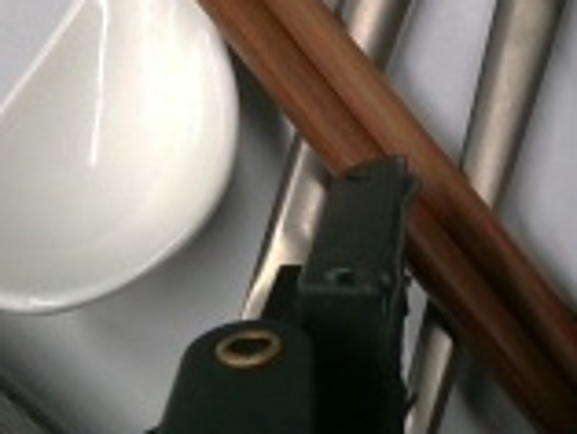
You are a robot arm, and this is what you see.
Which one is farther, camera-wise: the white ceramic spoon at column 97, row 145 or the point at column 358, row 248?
The white ceramic spoon at column 97, row 145.
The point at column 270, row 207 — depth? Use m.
0.131 meters.
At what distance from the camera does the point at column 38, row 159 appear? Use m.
0.132 meters.
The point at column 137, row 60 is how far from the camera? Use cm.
13.5 centimeters.
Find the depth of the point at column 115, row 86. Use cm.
13.4 centimeters.
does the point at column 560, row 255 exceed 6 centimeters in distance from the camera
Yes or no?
Yes.
